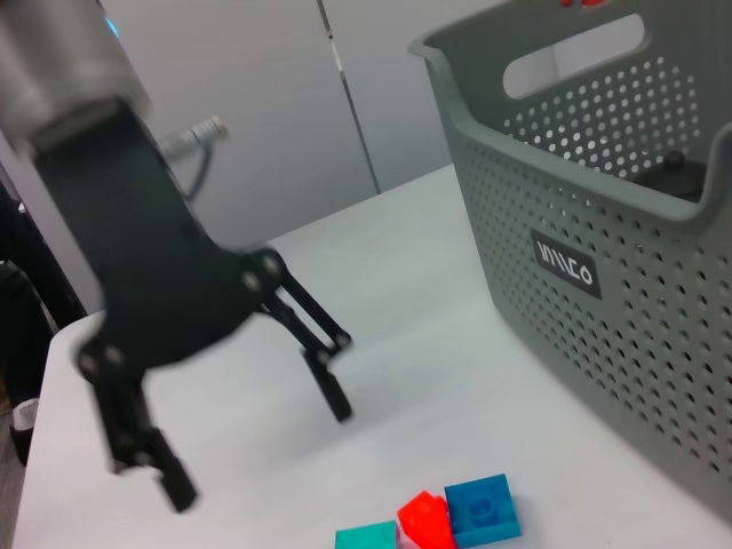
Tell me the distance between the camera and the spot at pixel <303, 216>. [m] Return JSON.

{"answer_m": 0.84}

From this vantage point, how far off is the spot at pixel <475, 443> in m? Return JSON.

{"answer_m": 0.38}

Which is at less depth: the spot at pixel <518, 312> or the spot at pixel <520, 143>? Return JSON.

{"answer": "spot at pixel <520, 143>"}

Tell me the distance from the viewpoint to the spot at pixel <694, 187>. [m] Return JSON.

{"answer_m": 0.45}

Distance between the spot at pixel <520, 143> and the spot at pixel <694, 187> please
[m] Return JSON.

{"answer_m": 0.19}

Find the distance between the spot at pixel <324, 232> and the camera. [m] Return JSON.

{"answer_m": 0.69}

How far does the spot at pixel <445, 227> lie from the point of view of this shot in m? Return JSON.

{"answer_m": 0.62}

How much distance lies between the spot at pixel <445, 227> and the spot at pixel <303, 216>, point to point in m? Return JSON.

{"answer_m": 0.27}

